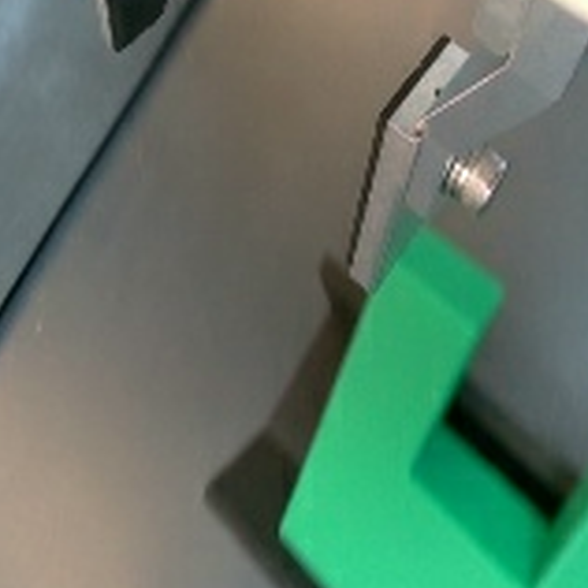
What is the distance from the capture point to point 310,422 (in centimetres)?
26.0

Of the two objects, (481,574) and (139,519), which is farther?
(139,519)

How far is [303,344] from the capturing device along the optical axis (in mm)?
274

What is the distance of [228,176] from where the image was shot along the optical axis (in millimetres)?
298

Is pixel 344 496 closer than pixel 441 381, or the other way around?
pixel 441 381

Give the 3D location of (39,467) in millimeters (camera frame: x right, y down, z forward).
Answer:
(-130, 67, 287)

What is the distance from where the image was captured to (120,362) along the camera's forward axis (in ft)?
0.950

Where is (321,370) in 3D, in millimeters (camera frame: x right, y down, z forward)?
(12, 25, 264)

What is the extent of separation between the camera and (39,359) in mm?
299

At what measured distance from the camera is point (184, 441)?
27.6cm

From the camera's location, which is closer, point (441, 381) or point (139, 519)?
point (441, 381)

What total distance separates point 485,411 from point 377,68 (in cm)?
14.2

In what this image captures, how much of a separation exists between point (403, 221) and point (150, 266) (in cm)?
19.7

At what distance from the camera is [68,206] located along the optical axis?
0.314 metres

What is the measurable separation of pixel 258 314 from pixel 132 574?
108mm

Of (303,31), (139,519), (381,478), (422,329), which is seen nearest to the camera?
(422,329)

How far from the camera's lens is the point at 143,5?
149 mm

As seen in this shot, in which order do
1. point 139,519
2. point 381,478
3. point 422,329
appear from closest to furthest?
1. point 422,329
2. point 381,478
3. point 139,519

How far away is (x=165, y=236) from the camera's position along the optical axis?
299 millimetres

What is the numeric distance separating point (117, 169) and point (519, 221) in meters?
0.203

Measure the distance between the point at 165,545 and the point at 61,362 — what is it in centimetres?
9.1

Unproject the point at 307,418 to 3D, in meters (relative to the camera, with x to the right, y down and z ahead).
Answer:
(0.005, 0.041, 0.261)

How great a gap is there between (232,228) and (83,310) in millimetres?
87
